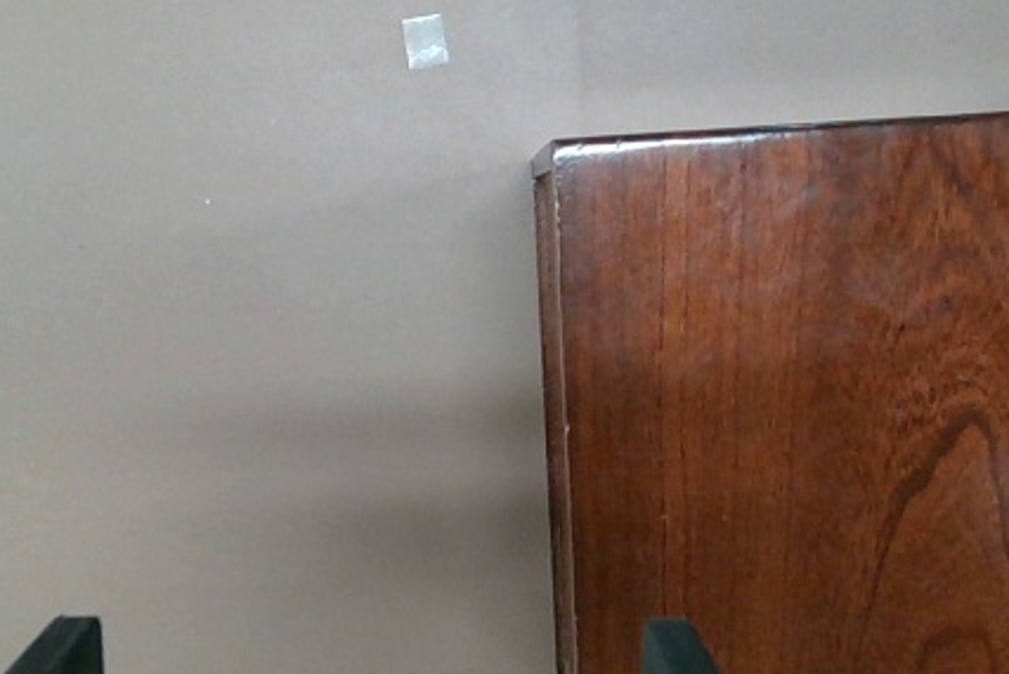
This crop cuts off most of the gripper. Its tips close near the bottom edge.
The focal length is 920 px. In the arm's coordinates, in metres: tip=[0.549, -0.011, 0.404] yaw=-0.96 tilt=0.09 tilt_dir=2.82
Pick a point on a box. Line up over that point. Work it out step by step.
Box: at (849, 441)
Where the gripper would land: (462, 312)
Offset right in the image ≈ 0.160 m
Offset up in the image ≈ -0.021 m
Image right, in the arm's axes = (cos(yaw), sin(yaw)) = (cos(-0.96), sin(-0.96)) = (0.574, -0.819)
Image up, in the arm's axes = (-sin(yaw), cos(yaw)) = (0.819, 0.574)
Move = offset right × image right + offset up × image up = 0.160 × (0.574, -0.819) + (-0.021) × (0.819, 0.574) = (0.075, -0.143) m
Goal = tip + move = (0.549, -0.011) + (0.075, -0.143) = (0.624, -0.154) m
Length of the move = √(0.075² + (-0.143)²) = 0.161 m
Lined up already (within 0.02 m)? 0.161 ≥ 0.02, so no
